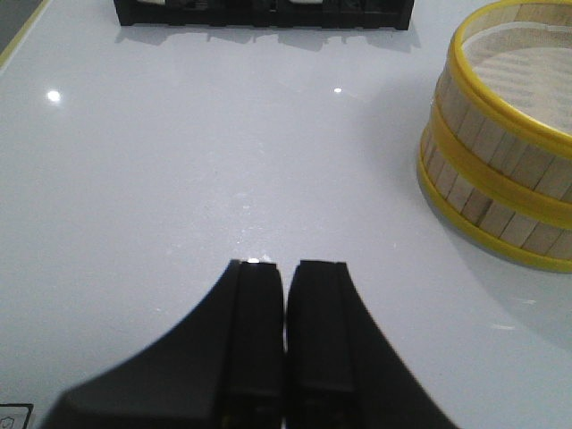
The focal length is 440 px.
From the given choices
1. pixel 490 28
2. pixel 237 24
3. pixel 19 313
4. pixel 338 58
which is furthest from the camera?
pixel 237 24

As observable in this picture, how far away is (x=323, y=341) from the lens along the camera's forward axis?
0.275ft

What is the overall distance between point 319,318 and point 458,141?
30.3 cm

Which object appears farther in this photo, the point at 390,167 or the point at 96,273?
the point at 390,167

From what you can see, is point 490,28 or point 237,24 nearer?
point 490,28

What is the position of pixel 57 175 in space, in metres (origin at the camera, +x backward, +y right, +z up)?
(-0.428, -0.222, 0.018)

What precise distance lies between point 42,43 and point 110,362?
46.4 centimetres

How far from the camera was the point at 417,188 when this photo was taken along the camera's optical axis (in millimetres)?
425

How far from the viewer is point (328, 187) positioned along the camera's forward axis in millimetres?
424

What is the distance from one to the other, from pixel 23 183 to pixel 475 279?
0.42 metres

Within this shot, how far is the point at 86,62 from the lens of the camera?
0.56 meters

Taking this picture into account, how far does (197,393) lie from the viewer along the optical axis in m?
0.07

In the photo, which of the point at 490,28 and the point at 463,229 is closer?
the point at 463,229

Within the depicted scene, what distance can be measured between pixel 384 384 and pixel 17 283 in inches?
14.27

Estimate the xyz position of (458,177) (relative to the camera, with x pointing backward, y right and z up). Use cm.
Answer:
(-36.9, 14.4, 1.4)

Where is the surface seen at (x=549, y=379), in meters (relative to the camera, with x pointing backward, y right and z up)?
(-0.309, 0.184, -0.130)

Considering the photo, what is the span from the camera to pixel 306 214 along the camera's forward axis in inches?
15.79

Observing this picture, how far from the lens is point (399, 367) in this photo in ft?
0.26

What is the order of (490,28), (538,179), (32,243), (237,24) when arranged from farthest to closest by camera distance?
(237,24)
(490,28)
(32,243)
(538,179)

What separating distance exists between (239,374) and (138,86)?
50.6 centimetres

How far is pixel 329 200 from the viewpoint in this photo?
0.41 metres

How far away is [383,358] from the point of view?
0.08m

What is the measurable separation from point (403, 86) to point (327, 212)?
0.731ft
